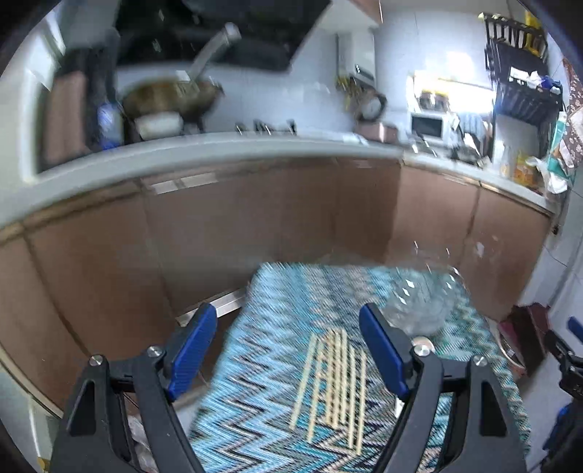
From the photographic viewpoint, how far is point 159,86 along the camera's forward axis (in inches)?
14.50

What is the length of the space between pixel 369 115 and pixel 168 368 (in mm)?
1810

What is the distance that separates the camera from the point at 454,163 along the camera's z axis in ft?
2.662

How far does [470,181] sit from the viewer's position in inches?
30.38

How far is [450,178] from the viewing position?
85.5 centimetres

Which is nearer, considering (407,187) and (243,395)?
(243,395)

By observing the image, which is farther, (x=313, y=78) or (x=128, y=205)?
(x=313, y=78)

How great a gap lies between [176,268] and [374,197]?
0.826 metres

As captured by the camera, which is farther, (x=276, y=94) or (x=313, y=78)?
(x=313, y=78)

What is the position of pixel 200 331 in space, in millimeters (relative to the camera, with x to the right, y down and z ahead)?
(-45, 44, 102)

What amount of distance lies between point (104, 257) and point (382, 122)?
189.8cm

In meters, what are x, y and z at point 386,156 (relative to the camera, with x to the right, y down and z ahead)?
(0.431, -0.392, 0.869)

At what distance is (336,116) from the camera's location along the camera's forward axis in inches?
53.72

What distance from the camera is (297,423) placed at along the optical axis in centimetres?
24.2

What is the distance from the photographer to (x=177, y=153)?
338mm

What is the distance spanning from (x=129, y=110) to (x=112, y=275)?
1.443ft

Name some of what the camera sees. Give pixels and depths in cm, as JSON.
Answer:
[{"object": "zigzag cloth", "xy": [255, 429], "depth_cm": 23.0}]

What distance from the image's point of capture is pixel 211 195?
1.398ft
